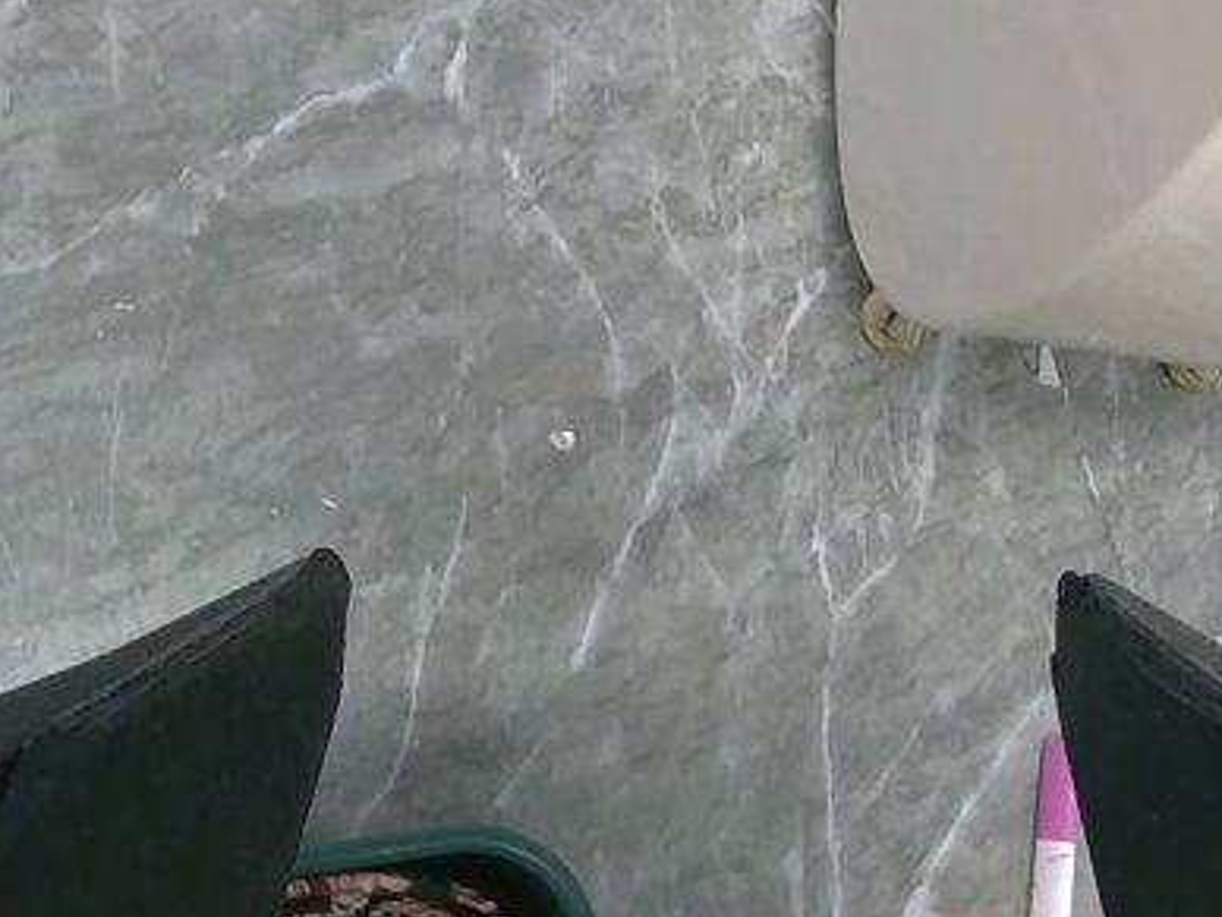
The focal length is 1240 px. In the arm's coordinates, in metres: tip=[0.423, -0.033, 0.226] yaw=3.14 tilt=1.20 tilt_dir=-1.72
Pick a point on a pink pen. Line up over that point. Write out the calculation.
Pink pen: at (1047, 896)
Going straight down, the gripper lands at: (460, 715)
Gap right in the picture ≈ 0.185 m
Gap up in the picture ≈ -0.049 m
Picture right, in the arm's axes = (cos(yaw), sin(yaw)) = (cos(3.14), sin(3.14)) = (-1.000, 0.002)
Picture up, in the arm's axes = (-sin(yaw), cos(yaw)) = (-0.002, -1.000)
Move = gap right * picture right + gap up * picture up = 0.185 * (-1.000, 0.002) + (-0.049) * (-0.002, -1.000) = (-0.185, 0.049) m
Goal = tip + move = (0.423, -0.033) + (-0.185, 0.049) = (0.238, 0.016) m
Length of the move = sqrt((-0.185)^2 + 0.049^2) = 0.191 m
Lined up before the move (within 0.02 m)? 0.191 >= 0.02, so no
